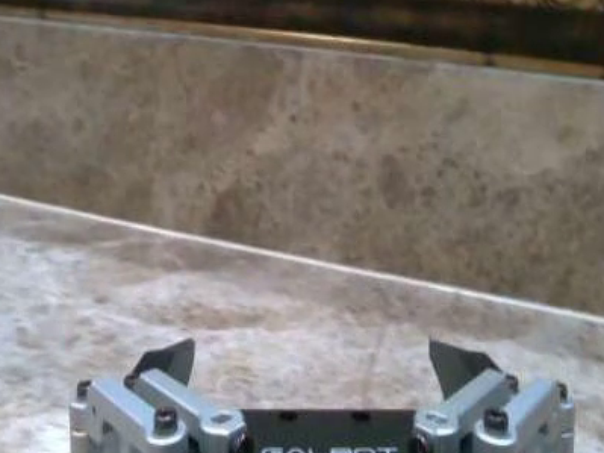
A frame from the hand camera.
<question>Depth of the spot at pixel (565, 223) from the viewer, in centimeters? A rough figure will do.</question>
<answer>It's roughly 34 centimeters from the lens.</answer>
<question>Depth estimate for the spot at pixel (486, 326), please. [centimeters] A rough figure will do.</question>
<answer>Depth: 33 centimeters.</answer>
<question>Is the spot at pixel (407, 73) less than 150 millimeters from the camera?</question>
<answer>no</answer>
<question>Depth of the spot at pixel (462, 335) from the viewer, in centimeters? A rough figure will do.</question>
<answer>That's 32 centimeters.</answer>
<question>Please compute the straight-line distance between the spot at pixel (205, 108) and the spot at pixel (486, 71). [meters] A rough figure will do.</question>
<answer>They're about 0.20 meters apart.</answer>
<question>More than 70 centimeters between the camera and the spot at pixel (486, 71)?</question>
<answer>no</answer>
